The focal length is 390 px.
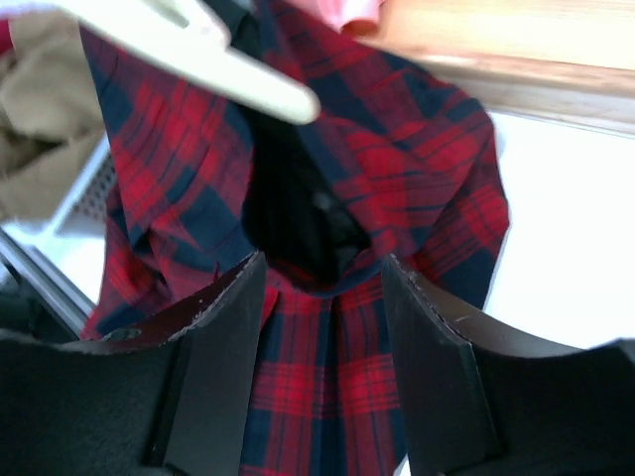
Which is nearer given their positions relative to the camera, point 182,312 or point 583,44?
point 182,312

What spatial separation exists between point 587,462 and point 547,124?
34.2 centimetres

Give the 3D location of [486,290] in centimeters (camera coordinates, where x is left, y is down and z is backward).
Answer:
(-12.0, 3.6, -28.2)

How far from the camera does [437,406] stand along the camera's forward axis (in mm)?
87

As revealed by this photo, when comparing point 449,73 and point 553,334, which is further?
point 449,73

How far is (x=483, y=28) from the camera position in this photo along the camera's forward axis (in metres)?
0.373

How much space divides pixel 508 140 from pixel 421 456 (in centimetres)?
29.9

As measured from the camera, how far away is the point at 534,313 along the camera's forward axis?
0.266 meters

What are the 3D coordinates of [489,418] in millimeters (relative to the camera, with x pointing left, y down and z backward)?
(-27, 29, -62)

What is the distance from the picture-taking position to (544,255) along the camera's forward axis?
0.280 metres

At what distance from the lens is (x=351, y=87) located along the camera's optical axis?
0.345 m

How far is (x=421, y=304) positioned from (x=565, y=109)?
1.027ft

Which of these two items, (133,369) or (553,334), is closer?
(133,369)

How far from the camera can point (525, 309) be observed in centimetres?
27.0

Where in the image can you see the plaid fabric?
[326, 388]

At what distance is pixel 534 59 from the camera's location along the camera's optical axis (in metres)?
0.336

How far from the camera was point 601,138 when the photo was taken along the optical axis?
296mm

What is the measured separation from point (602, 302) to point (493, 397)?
25.0 cm
